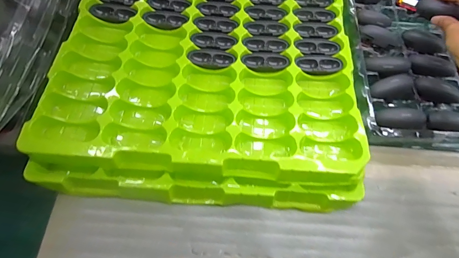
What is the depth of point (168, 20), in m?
0.405
